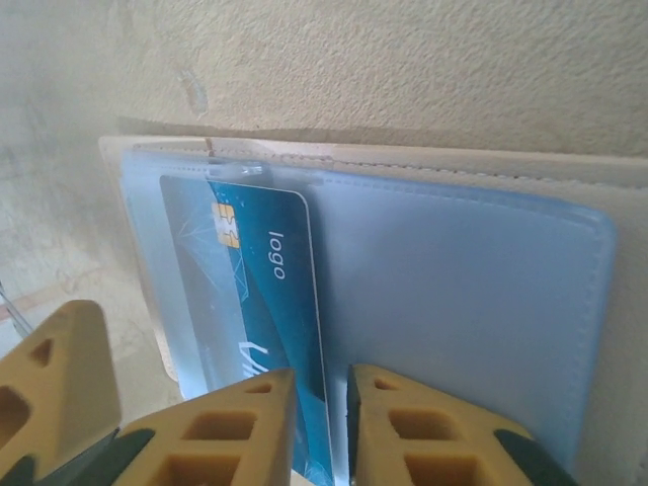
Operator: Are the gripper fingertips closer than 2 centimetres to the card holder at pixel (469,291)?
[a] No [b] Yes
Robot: [a] No
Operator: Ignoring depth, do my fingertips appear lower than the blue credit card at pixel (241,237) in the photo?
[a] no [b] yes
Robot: [b] yes
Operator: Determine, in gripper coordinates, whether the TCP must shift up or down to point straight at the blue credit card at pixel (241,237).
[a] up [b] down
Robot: [a] up
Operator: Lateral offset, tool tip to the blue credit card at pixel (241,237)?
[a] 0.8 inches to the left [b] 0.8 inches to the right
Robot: [a] 0.8 inches to the left
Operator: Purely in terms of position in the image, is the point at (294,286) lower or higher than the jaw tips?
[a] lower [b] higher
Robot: [b] higher
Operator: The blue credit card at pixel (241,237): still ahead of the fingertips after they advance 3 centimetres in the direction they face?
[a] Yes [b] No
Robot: [b] No
